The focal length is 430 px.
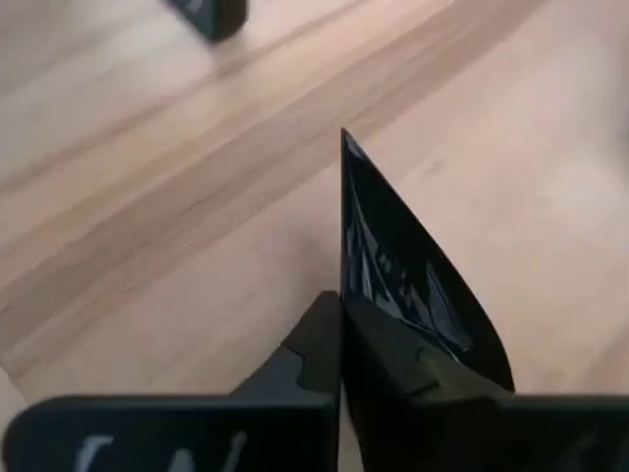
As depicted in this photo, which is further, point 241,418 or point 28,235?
point 28,235

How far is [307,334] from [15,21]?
0.485ft

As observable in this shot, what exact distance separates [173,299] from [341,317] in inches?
2.22

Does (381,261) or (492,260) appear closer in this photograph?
(381,261)

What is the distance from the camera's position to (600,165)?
0.176 meters

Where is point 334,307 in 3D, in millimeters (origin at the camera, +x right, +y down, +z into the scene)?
(4, 16, 93)

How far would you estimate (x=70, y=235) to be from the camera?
0.120 metres

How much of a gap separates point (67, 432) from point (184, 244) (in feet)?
0.314

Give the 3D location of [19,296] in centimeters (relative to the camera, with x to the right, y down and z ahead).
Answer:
(-8.0, 1.6, 11.2)

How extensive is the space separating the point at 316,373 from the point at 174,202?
85mm

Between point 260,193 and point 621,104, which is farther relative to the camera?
point 621,104

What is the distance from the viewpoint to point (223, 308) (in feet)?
0.402

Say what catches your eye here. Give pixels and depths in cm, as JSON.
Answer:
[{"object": "pointed leaf-shaped plate", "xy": [408, 268], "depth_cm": 12.0}]

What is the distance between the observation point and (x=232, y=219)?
13.3 cm

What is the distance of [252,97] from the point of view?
0.150 meters

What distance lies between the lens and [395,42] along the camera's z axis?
6.89 inches

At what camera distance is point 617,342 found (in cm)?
14.8

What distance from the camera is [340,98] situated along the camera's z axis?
0.520 ft
